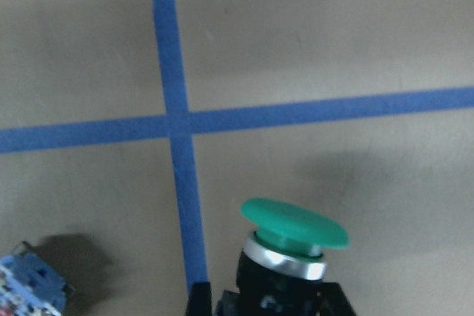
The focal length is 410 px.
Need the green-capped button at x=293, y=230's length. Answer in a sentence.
The object referred to as the green-capped button at x=293, y=230 is roughly 1.5 inches long.
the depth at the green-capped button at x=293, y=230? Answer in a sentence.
From the lens, the green-capped button at x=293, y=230 is about 5.4 inches away.
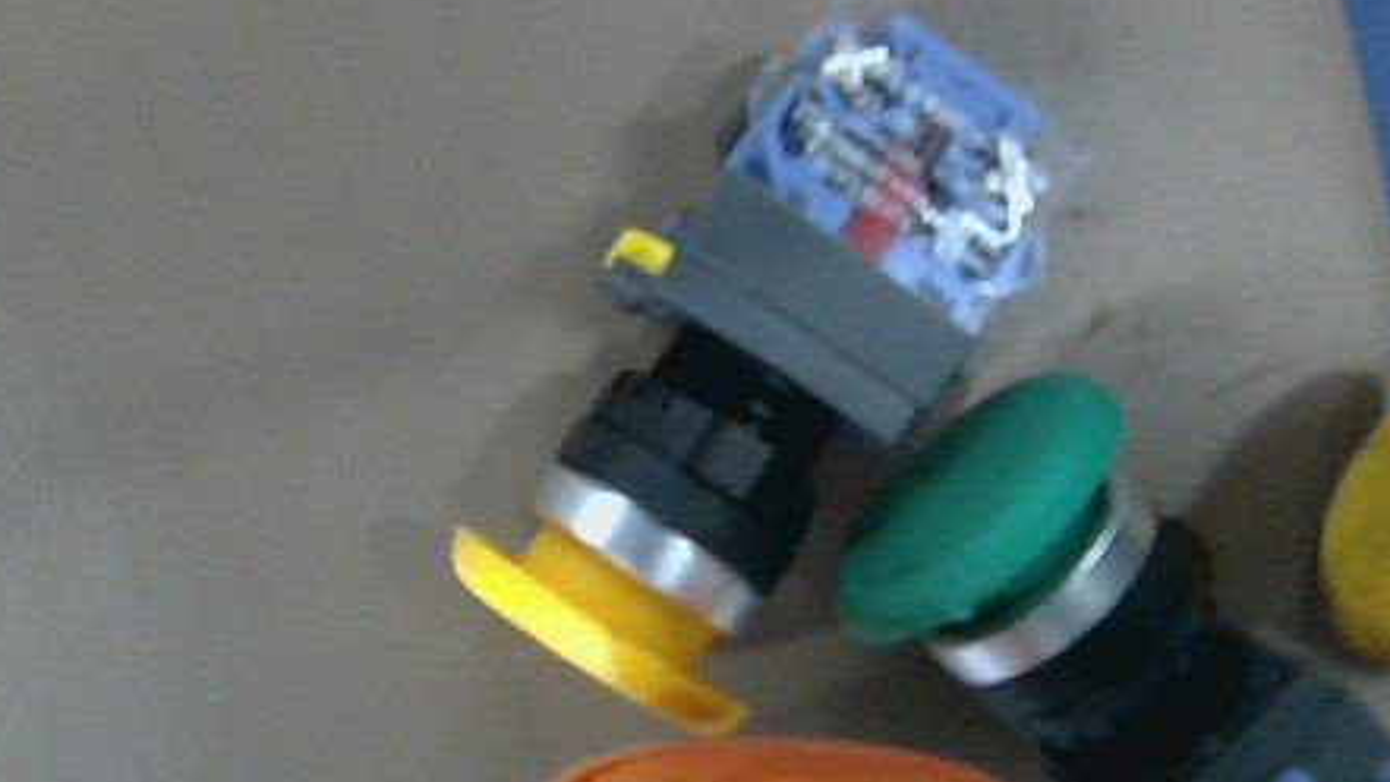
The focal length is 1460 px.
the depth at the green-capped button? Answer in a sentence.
From the lens, the green-capped button is about 5.9 inches away.
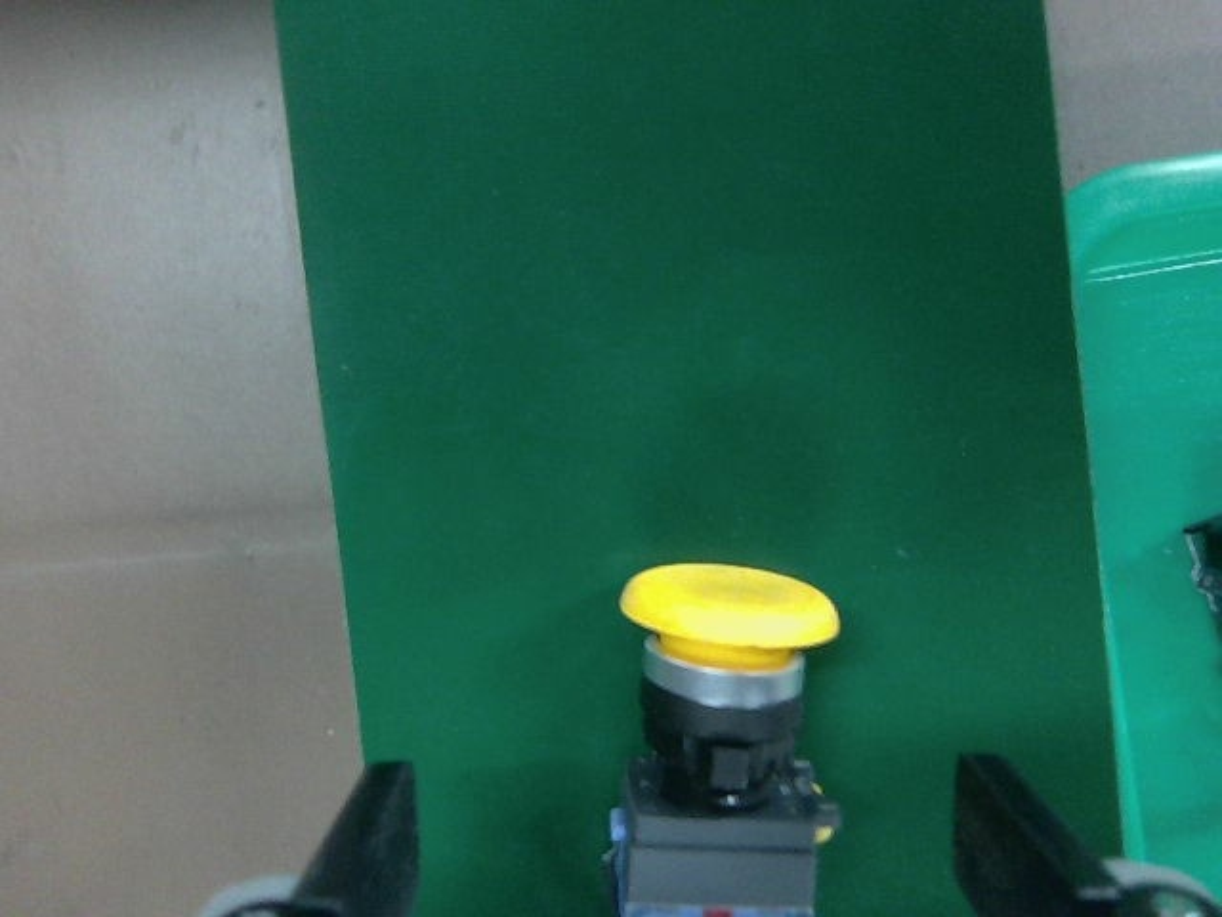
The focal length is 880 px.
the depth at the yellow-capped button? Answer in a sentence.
From the lens, the yellow-capped button is about 6.0 inches away.
